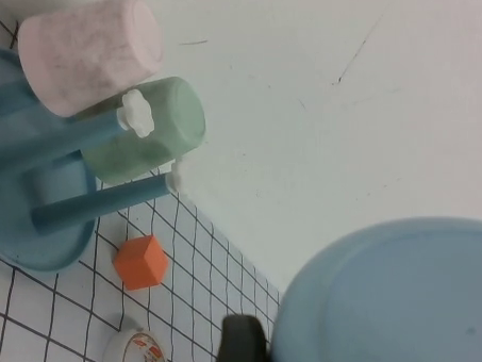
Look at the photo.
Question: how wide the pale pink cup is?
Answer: 6.7 cm

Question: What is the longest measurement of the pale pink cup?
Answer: 10.4 cm

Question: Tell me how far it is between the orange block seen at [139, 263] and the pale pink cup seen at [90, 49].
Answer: 23.2 cm

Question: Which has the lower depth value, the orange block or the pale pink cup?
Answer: The pale pink cup

